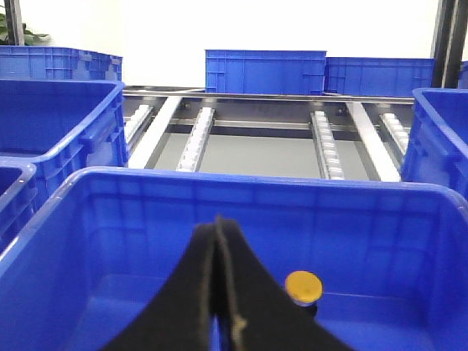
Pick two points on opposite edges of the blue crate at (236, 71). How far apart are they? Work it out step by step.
Physical size ≈ 41.2 cm
Edge pixels: (206, 72), (324, 72)
Size in pixels = 324 - 206 = 118 px
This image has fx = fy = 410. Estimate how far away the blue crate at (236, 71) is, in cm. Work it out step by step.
Depth = focal length · physical size / size in pixels = 410 · 41.2 / 118 = 143.2 cm
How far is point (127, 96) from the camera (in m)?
1.16
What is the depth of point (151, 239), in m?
0.52
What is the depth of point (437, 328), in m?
0.45
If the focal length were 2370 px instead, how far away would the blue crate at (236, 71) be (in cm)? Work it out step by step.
Depth = focal length · physical size / size in pixels = 2370 · 41.2 / 118 = 827.5 cm
